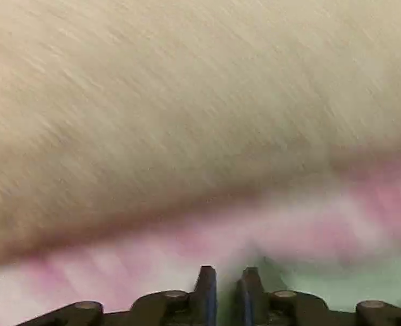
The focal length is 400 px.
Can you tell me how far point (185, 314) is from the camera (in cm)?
10.0

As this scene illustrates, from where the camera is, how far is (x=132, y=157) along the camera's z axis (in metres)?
0.15

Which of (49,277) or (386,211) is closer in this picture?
(49,277)

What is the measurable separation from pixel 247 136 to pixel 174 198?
0.131 feet

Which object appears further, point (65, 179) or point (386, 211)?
point (386, 211)

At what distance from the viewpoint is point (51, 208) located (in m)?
0.15

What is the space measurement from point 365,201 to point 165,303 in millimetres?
144

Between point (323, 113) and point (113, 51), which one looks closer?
point (113, 51)

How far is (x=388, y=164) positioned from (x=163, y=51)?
0.450 ft

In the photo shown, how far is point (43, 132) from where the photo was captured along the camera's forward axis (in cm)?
14.0

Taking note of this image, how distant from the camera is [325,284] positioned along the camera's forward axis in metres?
0.17

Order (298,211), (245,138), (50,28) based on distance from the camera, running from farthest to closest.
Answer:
(298,211) > (245,138) > (50,28)

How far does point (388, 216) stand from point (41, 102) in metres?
0.18

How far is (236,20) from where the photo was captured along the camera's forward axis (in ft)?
0.52

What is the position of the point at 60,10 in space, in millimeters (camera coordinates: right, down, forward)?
(-56, -60, 146)

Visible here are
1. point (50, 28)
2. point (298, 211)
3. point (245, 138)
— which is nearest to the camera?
point (50, 28)

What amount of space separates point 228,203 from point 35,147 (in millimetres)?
92

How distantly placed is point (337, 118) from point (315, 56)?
0.098 ft

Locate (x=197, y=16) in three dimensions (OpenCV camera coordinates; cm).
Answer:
(-0.2, -5.9, 15.5)

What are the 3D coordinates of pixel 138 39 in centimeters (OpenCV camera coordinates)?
(-2.4, -4.7, 14.9)

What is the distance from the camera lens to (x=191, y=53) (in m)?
0.15

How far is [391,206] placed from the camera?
0.668ft

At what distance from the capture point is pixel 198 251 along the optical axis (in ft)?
0.59
